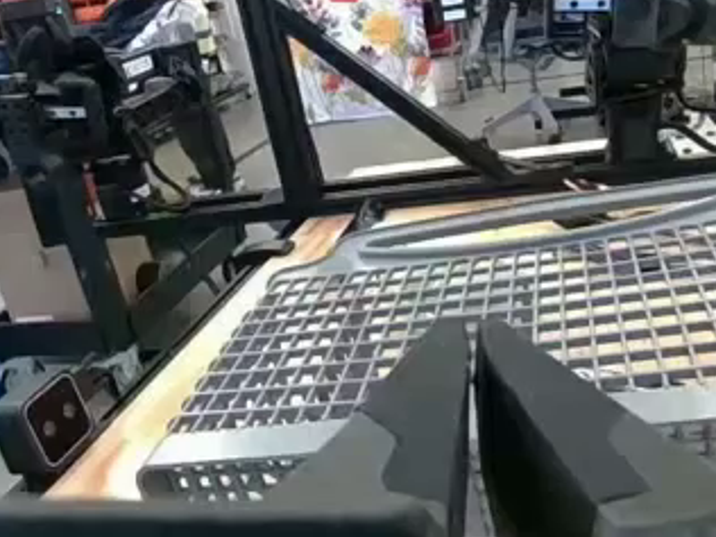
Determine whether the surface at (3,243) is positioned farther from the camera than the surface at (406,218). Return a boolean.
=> true
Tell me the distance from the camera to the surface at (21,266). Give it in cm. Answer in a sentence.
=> From the look of it, the surface at (21,266) is 198.6 centimetres from the camera.
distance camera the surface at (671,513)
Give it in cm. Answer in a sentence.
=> The distance between the lens and the surface at (671,513) is 5.6 centimetres.
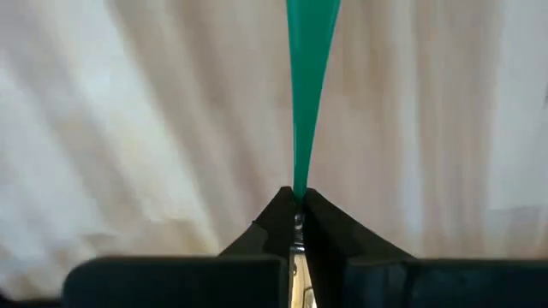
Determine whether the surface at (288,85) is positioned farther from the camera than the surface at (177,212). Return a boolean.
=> false
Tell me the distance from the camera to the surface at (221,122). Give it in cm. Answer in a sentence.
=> From the look of it, the surface at (221,122) is 19.2 centimetres from the camera.
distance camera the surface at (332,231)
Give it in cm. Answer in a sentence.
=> The distance between the lens and the surface at (332,231) is 7.0 centimetres.
